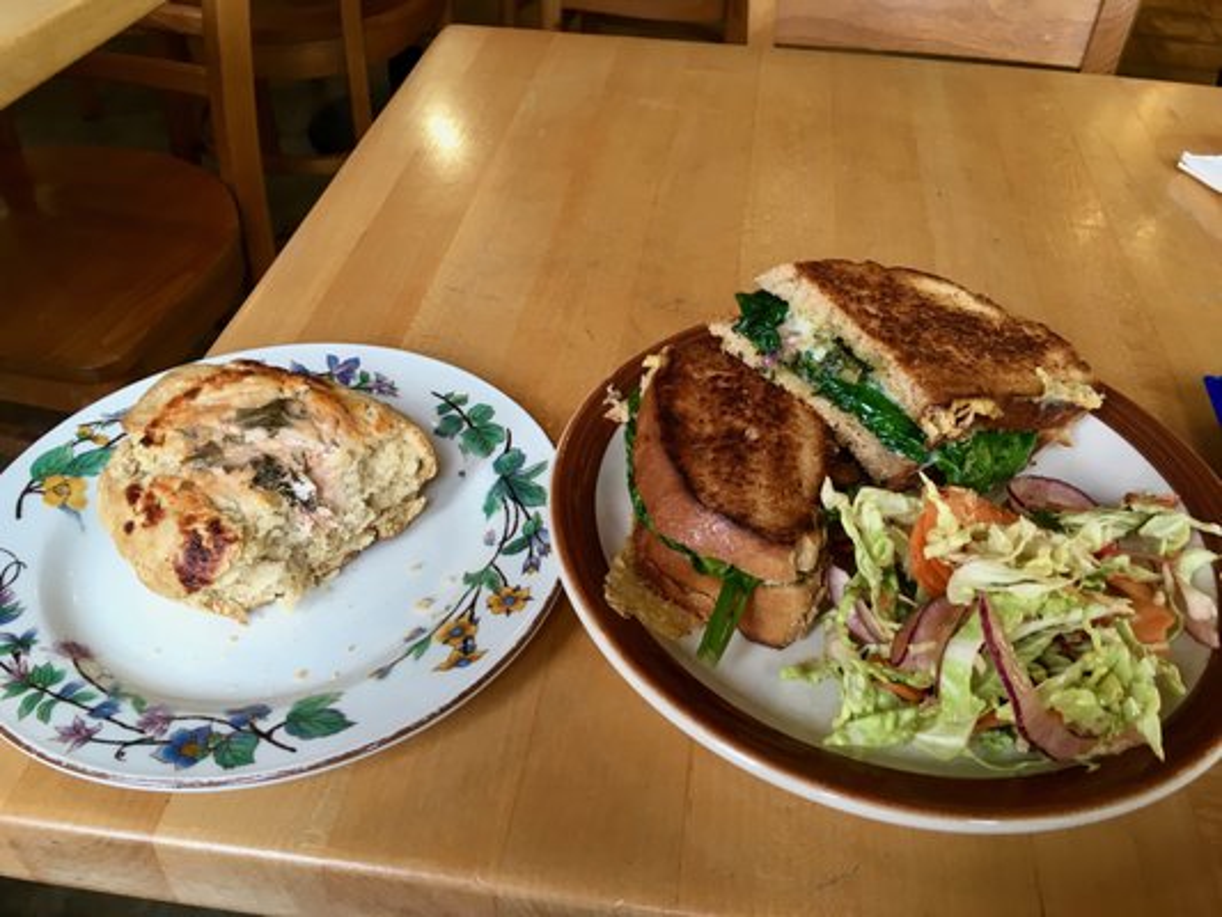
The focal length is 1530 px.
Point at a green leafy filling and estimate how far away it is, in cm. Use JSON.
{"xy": [881, 409], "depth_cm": 54.0}
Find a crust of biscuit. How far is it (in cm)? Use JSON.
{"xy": [257, 482], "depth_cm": 50.5}
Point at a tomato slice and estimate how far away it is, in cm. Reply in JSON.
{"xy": [929, 519], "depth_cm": 45.9}
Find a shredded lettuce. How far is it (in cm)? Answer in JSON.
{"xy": [1028, 615], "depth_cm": 43.6}
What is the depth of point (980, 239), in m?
0.701
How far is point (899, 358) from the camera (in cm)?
54.5
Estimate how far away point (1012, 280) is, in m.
0.672
